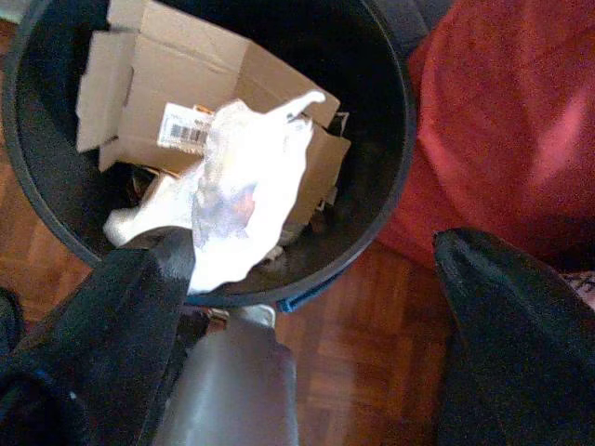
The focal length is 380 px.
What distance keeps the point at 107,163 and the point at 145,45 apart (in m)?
0.118

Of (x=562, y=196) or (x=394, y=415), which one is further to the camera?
(x=394, y=415)

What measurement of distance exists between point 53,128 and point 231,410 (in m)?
0.251

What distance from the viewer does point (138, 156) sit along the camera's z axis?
383 millimetres

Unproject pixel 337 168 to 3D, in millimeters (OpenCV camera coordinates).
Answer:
(40, -52, 382)

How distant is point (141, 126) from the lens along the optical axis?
0.369 meters

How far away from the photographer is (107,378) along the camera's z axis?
2.37 inches

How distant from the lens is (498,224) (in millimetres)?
331

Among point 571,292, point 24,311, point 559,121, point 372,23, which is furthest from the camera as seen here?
point 24,311

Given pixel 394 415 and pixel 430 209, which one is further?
pixel 394 415

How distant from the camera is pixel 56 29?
269 mm

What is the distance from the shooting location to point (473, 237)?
87mm

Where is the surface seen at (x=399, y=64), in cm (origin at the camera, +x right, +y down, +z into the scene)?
(8.2, -12.6, 30.3)

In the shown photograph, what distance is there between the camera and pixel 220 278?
0.884 feet

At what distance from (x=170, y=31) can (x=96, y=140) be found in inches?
4.69

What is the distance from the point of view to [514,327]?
0.070 metres

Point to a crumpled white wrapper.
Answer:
(244,190)

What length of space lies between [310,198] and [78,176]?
8.43 inches
